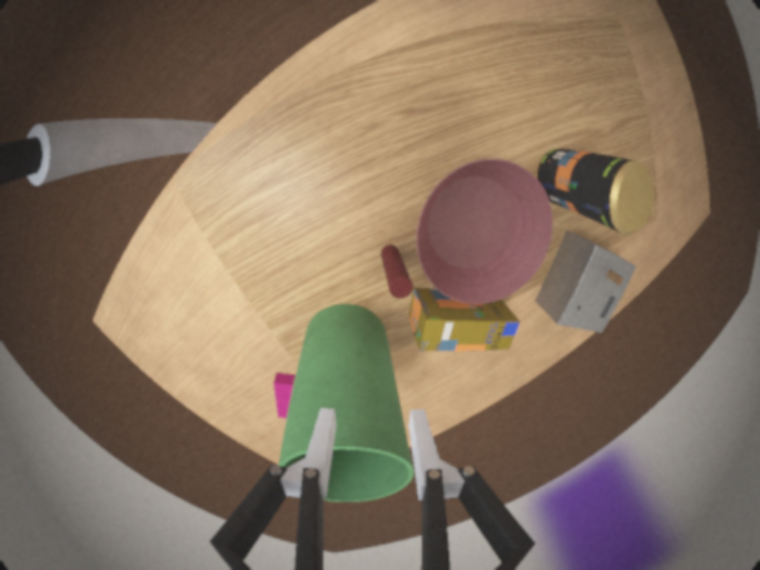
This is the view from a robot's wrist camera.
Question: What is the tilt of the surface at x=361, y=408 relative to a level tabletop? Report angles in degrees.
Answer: ~89°

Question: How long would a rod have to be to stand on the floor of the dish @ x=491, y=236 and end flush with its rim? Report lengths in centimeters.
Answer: ~4 cm

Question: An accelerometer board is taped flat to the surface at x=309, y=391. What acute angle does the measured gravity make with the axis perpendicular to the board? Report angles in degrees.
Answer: ~89°

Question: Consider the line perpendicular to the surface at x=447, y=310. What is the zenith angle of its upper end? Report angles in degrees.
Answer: ~90°

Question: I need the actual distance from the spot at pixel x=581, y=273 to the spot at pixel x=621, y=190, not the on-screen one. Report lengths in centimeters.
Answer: ~13 cm

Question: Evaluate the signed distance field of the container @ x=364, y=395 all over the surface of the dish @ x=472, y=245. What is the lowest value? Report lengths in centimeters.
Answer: ~8 cm

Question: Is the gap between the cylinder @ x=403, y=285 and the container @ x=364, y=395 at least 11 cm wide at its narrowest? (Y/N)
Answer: N

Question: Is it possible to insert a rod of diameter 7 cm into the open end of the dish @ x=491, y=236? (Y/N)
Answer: Y

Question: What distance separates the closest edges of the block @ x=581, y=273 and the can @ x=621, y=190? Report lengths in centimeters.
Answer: ~4 cm

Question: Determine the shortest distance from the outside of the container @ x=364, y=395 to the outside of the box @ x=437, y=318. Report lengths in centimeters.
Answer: ~3 cm

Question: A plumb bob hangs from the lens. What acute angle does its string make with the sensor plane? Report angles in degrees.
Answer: ~63°

